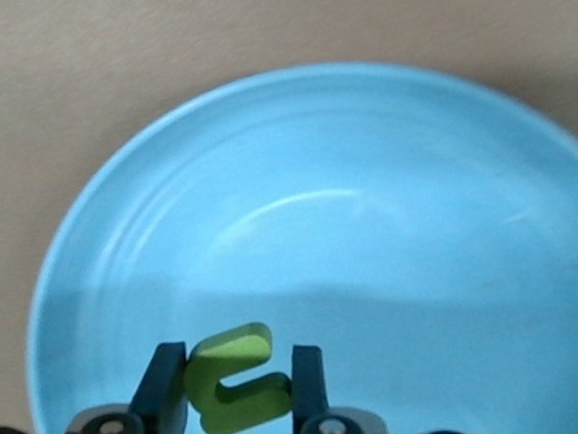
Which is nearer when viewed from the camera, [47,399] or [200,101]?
[200,101]

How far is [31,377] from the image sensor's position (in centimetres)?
19.9

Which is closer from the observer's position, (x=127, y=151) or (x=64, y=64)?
(x=127, y=151)

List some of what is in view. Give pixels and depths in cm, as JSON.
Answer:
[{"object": "small green letter", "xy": [212, 389], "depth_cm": 15.5}]

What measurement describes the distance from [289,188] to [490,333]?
0.264 feet

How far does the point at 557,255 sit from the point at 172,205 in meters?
0.123

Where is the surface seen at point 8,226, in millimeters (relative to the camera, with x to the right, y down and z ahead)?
(-100, 3, 219)

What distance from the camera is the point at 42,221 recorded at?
0.713ft

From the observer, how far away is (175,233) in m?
0.206

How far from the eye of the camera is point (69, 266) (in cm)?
19.7

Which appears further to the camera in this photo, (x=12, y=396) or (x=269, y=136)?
(x=12, y=396)

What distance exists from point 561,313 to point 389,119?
0.082 meters

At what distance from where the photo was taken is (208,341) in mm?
159

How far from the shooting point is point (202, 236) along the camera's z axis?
0.679ft

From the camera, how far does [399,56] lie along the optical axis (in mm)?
193

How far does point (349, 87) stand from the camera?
0.580ft

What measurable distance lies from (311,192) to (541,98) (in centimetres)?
7.8

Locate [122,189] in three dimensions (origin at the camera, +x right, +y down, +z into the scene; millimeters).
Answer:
(-52, -9, 192)
